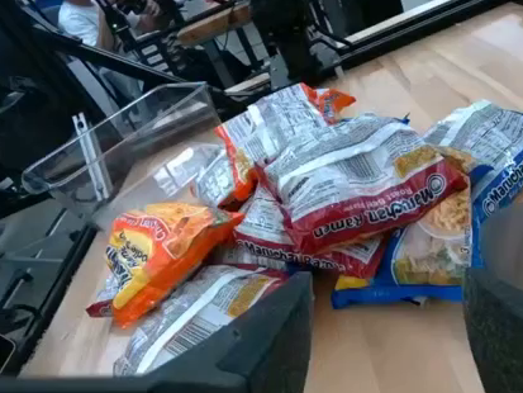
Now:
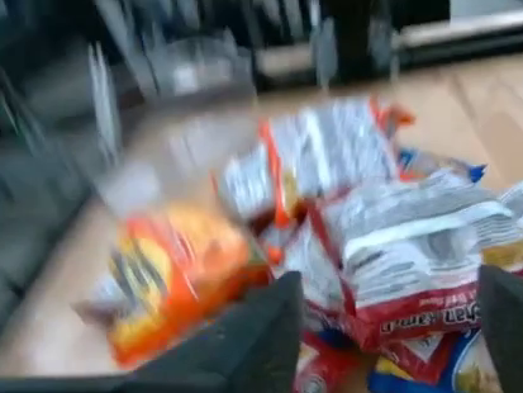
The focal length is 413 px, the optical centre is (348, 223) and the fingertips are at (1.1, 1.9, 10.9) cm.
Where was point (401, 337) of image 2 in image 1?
[336, 241]
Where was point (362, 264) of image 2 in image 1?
[294, 191]
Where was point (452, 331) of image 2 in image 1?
[381, 231]
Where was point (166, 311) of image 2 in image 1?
[150, 273]
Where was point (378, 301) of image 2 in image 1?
[308, 212]
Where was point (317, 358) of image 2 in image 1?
[275, 282]
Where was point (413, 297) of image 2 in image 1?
[337, 204]
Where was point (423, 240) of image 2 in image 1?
[341, 164]
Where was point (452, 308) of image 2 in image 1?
[374, 210]
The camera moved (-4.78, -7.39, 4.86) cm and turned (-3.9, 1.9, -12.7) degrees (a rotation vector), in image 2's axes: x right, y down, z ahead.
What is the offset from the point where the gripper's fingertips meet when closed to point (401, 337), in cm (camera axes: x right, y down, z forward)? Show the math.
Match in image 1: (336, 241)
Lens distortion: small
With the camera's turn undone = (336, 241) rotated by (3.9, -1.9, 12.7) degrees = (322, 209)
Disparity in y = 209 - 337 = -128 px
Pixels from centre = 209 - 223 = -14 px
Depth = (focal length × move down - pixels from centre × move ahead) / disparity = (413 × (-7.39) - (-14) × 4.86) / (-128) = (-3052.07 - (-68.04)) / (-128) = -2984.03 / (-128) = 23.3 cm
Right of the camera = (x - centre x) × depth / focal length = (401 - 348) × 23.3 / 413 = 3.0 cm
Down from the camera = (y - centre y) × depth / focal length = (337 - 223) × 23.3 / 413 = 6.4 cm
Offset = (right, down, depth) - fingertips = (3.0, 6.4, 23.3) - (1.1, 1.9, 10.9) = (1.9, 4.5, 12.4) cm
Between the fingers? no
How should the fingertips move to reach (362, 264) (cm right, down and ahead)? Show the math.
Match in image 1: (294, 191)
Lens distortion: small
With the camera's turn undone = (294, 191) rotated by (3.9, -1.9, 12.7) degrees = (291, 150)
Disparity in y = 150 - 264 = -114 px
Pixels from centre = 150 - 223 = -73 px
Depth = (focal length × move down - pixels from centre × move ahead) / disparity = (413 × (-7.39) - (-73) × 4.86) / (-114) = (-3052.07 - (-354.78)) / (-114) = -2697.29 / (-114) = 23.7 cm
Right of the camera = (x - centre x) × depth / focal length = (362 - 348) × 23.7 / 413 = 0.8 cm
Down from the camera = (y - centre y) × depth / focal length = (264 - 223) × 23.7 / 413 = 2.4 cm
Offset = (right, down, depth) - fingertips = (0.8, 2.4, 23.7) - (1.1, 1.9, 10.9) = (-0.3, 0.5, 12.8) cm
Between the fingers? no
